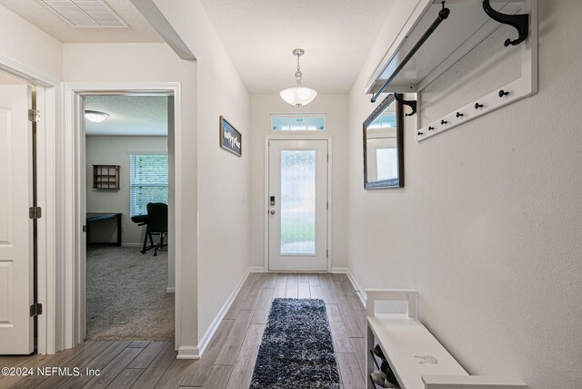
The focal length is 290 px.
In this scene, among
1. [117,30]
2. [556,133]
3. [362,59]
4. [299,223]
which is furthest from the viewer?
[299,223]

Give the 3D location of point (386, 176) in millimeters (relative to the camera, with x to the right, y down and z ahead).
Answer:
(739, -141, 2254)

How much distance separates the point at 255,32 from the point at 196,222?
1.67 metres

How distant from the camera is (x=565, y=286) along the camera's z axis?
70 centimetres

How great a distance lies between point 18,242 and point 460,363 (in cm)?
281

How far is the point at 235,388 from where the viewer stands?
1.72 metres

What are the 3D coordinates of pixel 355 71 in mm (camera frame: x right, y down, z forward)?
(729, -1397, 3299)

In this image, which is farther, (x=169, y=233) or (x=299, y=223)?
(x=299, y=223)

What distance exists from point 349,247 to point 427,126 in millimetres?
2734

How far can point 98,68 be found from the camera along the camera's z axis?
2258 millimetres

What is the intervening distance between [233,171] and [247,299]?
1.40 meters

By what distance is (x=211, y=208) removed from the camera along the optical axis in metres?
2.39

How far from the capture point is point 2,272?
81.8 inches

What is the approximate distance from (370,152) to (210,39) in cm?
167

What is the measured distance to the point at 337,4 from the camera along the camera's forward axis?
2.10 metres

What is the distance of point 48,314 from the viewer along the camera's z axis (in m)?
2.15

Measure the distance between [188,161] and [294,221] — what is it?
7.68 feet

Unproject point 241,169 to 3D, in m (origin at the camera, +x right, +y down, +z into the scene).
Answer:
(-0.62, -0.31, 3.63)

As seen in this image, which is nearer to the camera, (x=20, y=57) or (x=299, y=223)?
(x=20, y=57)

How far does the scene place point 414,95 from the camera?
1.70 m

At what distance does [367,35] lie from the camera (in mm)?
2520

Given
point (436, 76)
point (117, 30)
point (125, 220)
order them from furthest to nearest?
point (125, 220) → point (117, 30) → point (436, 76)

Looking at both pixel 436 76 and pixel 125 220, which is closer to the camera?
pixel 436 76
